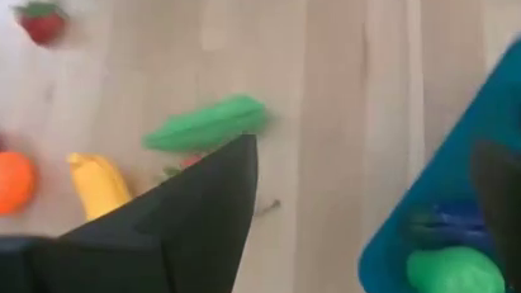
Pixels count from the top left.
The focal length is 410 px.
Would a small leftward shift of the gripper, as seen by the wrist camera, take it away from or toward the green pear? -> Away from
Sliding the green pear straight sideways out of the frame, which way is the shorter trip, right or left? -> Right
If the camera focused exactly on the green pear, would the red fruit at pixel (42, 18) be blurred because it lies in front of the focus or behind the focus? -> Behind the focus
A scanner reads this picture one horizontal line at a time, beginning with the top line. Which of the green pear or the red fruit at pixel (42, 18) does it reach first? -> The red fruit
Compared with the red fruit at pixel (42, 18), does the green pear need the focus ring turned more toward infinity? -> No
Suppose a check flags an error unless the red fruit at pixel (42, 18) sits right of the gripper from the camera's view. Would the check pass? -> No
